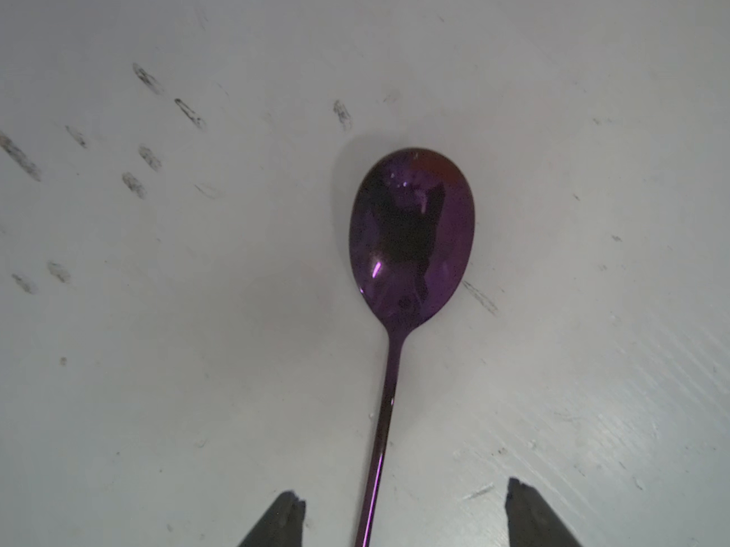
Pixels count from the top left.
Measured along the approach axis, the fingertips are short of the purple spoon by 5.6cm.
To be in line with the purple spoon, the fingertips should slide 0.8cm to the right.
